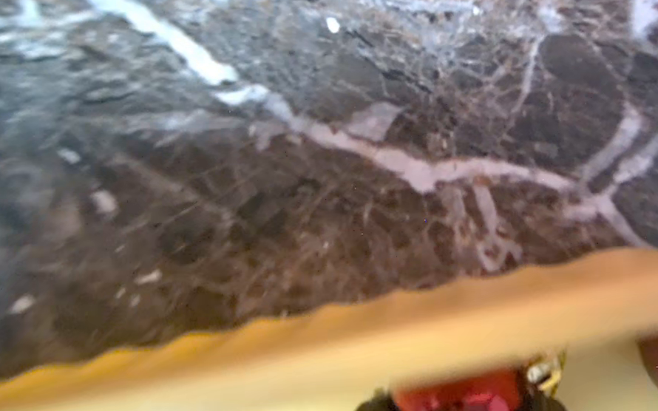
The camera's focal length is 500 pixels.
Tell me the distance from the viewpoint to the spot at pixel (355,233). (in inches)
4.9 inches.
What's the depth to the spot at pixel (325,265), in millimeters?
126 millimeters.
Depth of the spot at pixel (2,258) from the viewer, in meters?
0.136 meters.
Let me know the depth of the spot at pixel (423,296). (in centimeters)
12.3 centimeters.
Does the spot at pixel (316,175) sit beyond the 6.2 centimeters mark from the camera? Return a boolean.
True
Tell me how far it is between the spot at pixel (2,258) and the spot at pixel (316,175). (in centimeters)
7.2 centimeters.
